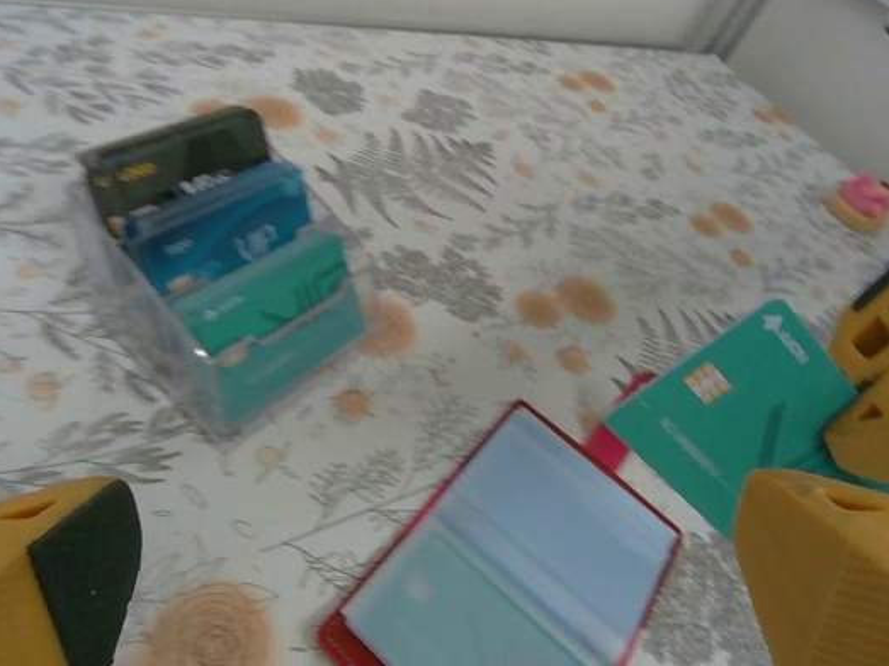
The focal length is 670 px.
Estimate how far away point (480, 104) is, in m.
0.572
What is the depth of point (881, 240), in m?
0.630
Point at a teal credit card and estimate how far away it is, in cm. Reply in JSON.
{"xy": [726, 401], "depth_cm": 17.5}
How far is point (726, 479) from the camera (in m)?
0.186
